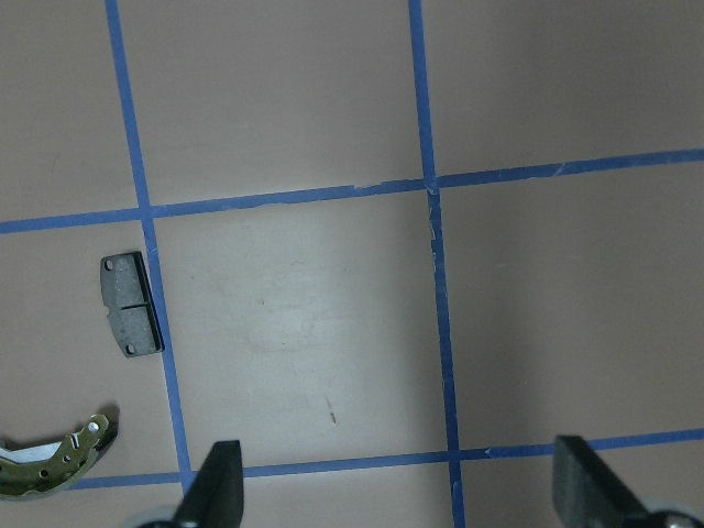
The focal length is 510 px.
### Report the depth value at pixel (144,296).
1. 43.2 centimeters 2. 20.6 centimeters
1

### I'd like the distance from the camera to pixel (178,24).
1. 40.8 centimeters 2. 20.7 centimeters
1

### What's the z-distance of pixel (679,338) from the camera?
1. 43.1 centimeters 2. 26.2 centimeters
1

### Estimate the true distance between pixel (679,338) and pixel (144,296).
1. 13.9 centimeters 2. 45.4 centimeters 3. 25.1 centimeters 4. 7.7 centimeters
2

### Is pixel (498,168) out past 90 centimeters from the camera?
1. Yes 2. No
2

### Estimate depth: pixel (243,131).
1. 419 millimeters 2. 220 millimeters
1

